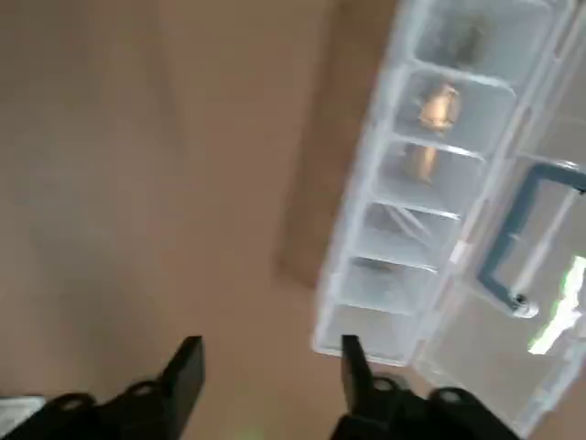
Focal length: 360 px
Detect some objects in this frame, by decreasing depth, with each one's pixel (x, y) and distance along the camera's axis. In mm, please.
1. copper metal piece: [420, 160]; 384 mm
2. copper metal piece: [441, 109]; 360 mm
3. blue plastic handle: [515, 219]; 323 mm
4. clear plastic organizer box: [457, 250]; 314 mm

